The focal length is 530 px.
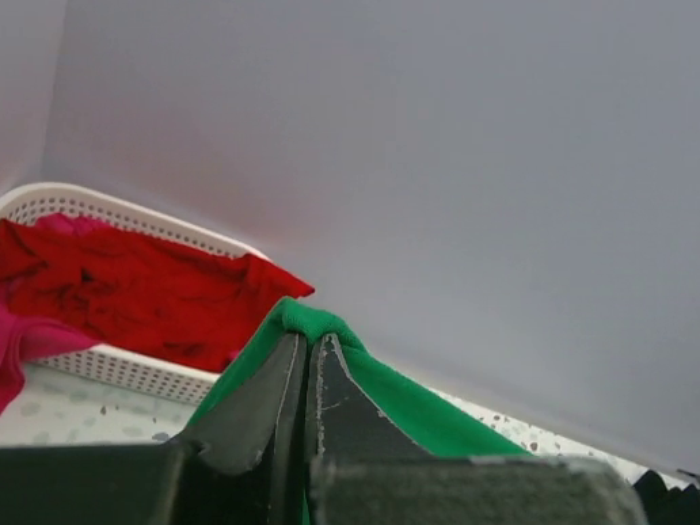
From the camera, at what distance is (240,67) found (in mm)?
590

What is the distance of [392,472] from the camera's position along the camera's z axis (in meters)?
0.033

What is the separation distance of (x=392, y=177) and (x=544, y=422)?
495mm

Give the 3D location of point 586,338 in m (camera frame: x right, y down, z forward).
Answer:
(0.349, 0.112, 0.785)

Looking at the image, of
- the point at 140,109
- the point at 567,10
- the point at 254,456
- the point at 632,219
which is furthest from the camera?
the point at 632,219

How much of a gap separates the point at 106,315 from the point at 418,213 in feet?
1.287

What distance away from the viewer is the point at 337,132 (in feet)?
2.058

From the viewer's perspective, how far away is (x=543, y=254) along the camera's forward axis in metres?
0.707

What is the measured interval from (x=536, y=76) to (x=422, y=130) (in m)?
0.136

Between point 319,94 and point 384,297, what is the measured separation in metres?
0.304

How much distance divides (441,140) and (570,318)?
337mm

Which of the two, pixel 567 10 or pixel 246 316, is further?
pixel 246 316

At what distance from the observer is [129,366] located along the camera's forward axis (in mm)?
539

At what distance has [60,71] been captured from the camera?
23.75 inches

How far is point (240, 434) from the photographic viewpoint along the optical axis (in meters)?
0.077

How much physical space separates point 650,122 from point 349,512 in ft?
2.249

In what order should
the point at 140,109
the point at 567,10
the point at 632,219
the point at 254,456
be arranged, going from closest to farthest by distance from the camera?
the point at 254,456 → the point at 567,10 → the point at 140,109 → the point at 632,219

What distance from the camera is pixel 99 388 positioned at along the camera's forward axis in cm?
57.6

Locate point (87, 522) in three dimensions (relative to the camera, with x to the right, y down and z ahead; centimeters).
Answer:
(-1.5, 1.5, 3.0)

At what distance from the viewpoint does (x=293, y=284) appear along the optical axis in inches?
26.30

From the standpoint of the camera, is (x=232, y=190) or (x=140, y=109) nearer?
(x=140, y=109)

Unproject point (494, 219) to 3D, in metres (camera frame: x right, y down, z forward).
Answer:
(0.185, -0.056, 0.681)
